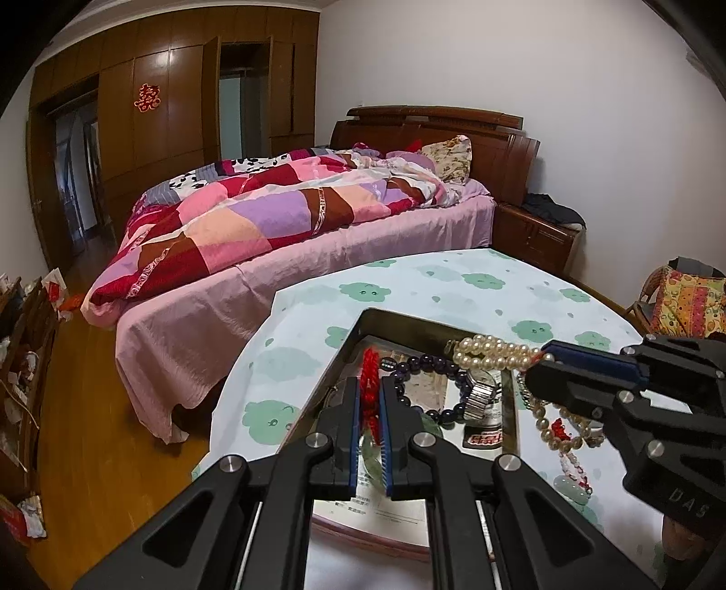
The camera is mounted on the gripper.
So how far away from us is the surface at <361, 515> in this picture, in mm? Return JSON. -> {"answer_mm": 149}
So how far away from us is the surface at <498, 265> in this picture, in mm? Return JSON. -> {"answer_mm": 450}
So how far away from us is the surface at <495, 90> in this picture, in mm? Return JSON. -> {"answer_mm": 1365}
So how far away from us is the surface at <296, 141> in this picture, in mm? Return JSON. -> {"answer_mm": 2926}
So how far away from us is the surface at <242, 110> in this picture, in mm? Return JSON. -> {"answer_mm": 2771}
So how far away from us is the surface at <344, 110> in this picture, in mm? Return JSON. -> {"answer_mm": 2543}
